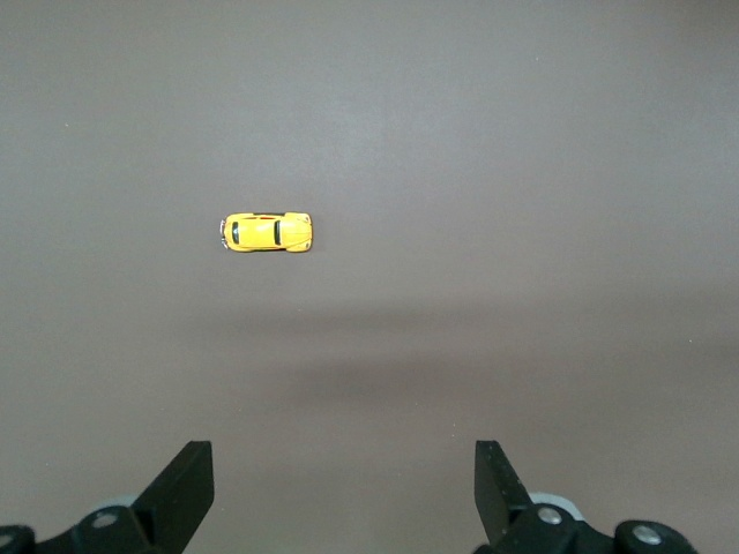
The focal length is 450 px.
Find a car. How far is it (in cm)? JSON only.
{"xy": [267, 231], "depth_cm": 53.1}
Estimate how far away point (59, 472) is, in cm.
60.5
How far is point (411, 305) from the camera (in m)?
0.580
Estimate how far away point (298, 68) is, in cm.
52.8
